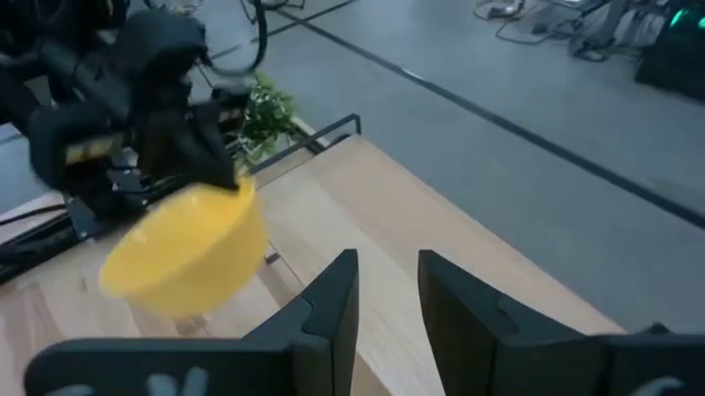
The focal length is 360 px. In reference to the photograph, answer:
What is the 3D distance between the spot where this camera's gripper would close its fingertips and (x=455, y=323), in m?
0.035

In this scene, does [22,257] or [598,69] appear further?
[598,69]

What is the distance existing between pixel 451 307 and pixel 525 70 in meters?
2.651

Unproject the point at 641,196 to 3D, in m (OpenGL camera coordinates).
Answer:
(1.294, 0.021, -1.597)

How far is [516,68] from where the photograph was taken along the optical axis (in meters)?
2.355

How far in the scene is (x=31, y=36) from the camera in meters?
0.279

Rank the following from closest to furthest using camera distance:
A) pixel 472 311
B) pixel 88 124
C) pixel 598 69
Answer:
1. pixel 472 311
2. pixel 88 124
3. pixel 598 69

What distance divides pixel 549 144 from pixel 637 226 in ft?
1.870

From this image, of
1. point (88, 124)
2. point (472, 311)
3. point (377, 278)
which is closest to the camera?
point (472, 311)

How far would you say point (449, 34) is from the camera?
2.740 m

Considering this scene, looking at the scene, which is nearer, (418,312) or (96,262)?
(418,312)

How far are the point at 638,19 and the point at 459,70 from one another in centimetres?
121.3

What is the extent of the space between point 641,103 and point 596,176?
71.0 cm

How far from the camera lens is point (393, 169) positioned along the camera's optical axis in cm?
47.2

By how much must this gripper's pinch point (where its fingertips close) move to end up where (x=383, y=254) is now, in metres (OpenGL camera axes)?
(0.022, -0.040, -0.281)

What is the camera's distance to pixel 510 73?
232.2cm

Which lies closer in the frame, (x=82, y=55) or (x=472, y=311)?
(x=472, y=311)

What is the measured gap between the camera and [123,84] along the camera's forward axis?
0.264 metres

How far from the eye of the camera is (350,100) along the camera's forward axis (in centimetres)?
228.8

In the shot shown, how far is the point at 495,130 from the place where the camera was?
1975mm

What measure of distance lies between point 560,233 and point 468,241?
1348 mm

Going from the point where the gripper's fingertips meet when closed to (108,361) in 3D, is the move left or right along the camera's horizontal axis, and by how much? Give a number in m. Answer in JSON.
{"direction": "left", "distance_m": 0.036}

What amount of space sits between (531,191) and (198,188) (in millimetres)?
1673

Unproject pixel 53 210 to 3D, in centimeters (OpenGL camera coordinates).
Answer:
(-56.6, -1.8, -66.9)

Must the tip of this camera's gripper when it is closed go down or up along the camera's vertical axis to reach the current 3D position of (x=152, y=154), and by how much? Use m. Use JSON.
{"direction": "up", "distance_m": 0.055}

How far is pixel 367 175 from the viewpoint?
0.469 meters

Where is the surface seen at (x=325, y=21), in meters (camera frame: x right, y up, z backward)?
(-0.245, 1.560, -3.101)
